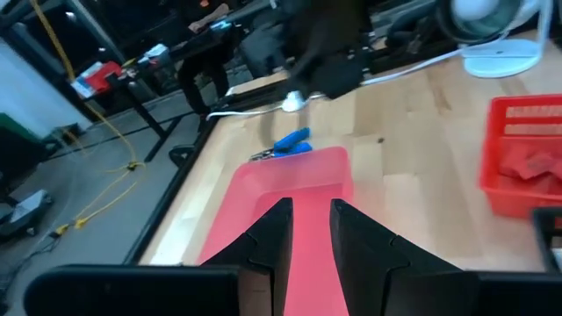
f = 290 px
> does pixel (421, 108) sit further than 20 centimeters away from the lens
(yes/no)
yes
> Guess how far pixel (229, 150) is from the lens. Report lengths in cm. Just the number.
67.5
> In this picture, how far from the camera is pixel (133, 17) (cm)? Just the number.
346.1
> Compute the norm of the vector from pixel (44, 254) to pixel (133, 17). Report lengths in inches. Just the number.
109.2
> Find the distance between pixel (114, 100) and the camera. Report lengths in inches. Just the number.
174.2
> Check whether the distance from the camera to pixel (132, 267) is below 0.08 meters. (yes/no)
yes
